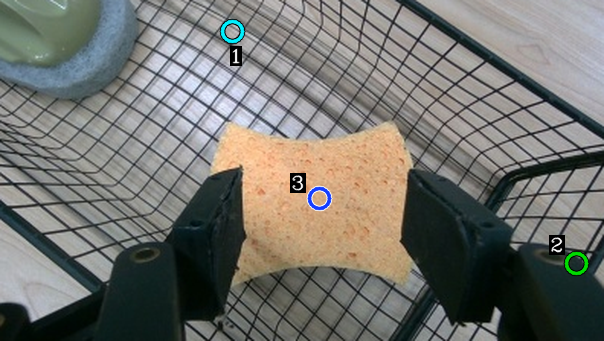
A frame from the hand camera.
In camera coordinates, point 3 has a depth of 16cm.
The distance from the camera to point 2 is 6cm.
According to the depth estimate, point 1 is 20cm from the camera.
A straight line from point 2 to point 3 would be 10cm long.
